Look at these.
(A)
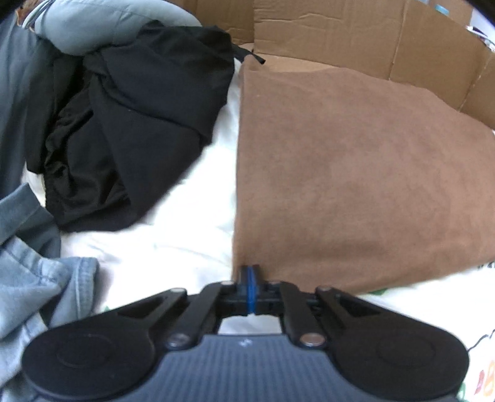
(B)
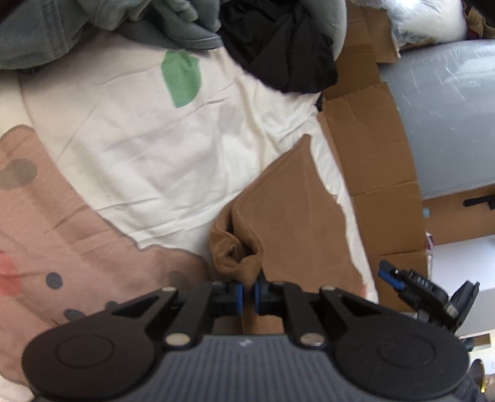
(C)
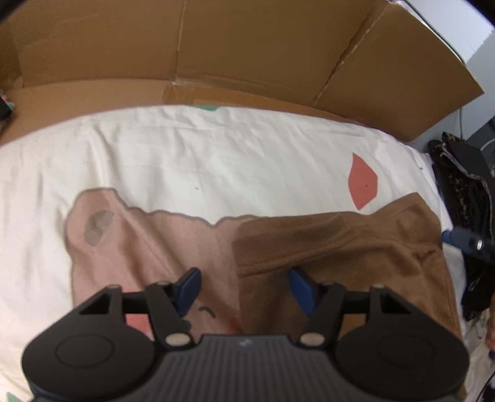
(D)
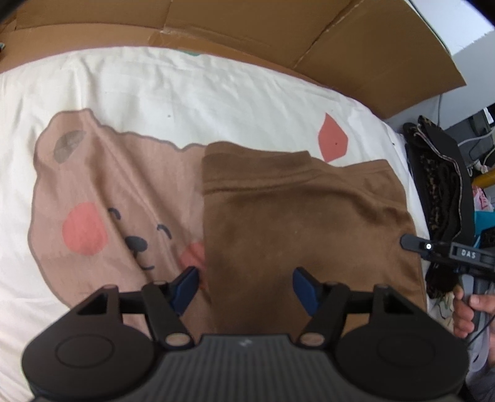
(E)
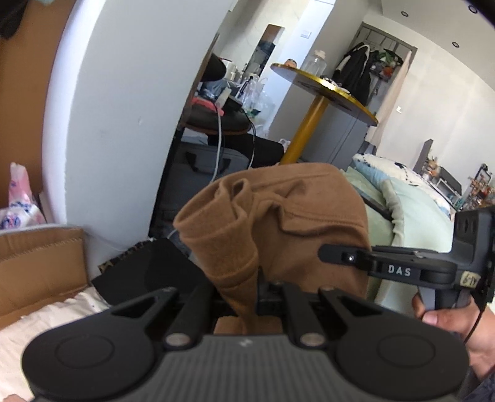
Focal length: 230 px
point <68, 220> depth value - 14.8 inches
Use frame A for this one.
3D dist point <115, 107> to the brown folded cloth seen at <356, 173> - 9.1 inches
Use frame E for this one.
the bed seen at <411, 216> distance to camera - 13.8 inches
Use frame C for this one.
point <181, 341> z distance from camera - 2.4 inches
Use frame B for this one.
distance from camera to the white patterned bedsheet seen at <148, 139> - 6.4 inches
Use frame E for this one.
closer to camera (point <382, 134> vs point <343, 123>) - point <382, 134>
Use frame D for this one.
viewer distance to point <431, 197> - 12.4 inches
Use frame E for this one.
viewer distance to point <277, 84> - 79.8 inches
